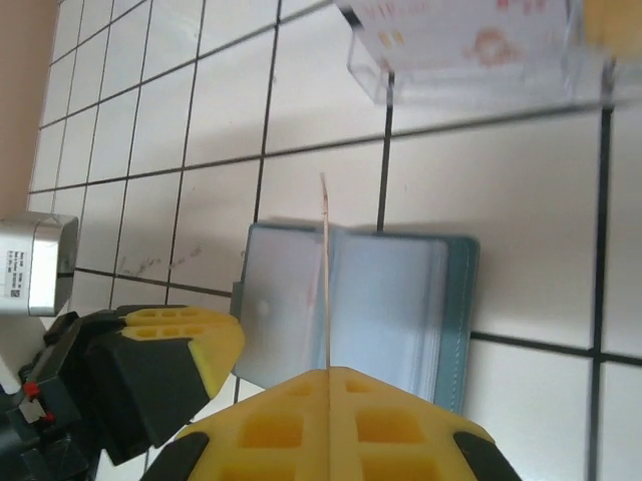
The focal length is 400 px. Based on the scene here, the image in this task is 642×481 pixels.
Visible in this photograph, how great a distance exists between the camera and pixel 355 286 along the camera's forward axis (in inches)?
8.08

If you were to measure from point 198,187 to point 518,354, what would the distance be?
25.9cm

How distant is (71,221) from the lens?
19.3cm

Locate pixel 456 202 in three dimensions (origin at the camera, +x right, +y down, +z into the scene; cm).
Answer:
(6.6, -2.0, 19.1)

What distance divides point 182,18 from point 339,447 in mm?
420

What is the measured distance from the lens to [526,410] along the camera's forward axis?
16.2 centimetres

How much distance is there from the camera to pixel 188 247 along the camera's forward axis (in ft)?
1.059

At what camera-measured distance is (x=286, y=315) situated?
23.4 centimetres

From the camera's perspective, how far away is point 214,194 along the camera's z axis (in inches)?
12.20

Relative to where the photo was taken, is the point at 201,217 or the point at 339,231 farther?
the point at 201,217

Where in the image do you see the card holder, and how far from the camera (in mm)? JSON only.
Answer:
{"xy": [387, 302], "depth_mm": 192}

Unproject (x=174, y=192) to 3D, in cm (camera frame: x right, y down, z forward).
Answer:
(-12.8, -4.5, 34.5)

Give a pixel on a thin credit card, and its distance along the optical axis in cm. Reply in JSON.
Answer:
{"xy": [324, 271], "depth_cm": 21.3}

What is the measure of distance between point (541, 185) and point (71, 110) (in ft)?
1.890

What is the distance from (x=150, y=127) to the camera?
38.5 cm

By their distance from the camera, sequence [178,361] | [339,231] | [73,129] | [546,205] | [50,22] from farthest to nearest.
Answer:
[50,22]
[73,129]
[339,231]
[178,361]
[546,205]

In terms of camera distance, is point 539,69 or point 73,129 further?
point 73,129

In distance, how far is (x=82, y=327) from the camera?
0.676 ft
